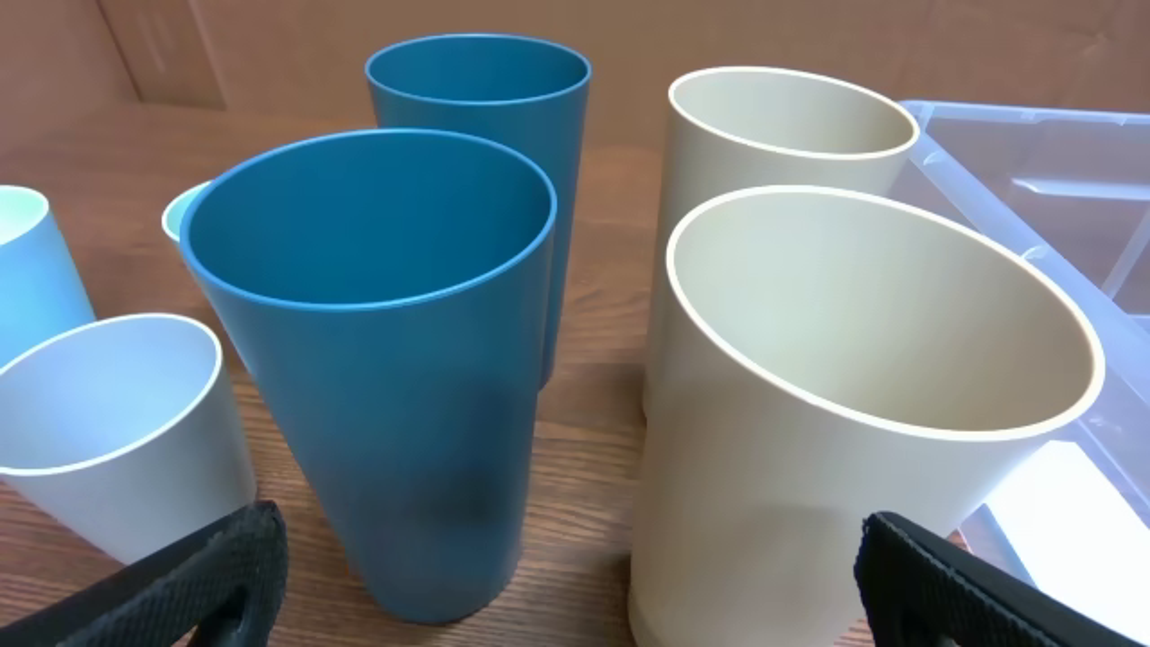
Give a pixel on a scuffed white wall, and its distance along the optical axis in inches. No scuffed white wall in view, so I can't say.
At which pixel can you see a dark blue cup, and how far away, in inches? (387, 342), 4.7 in
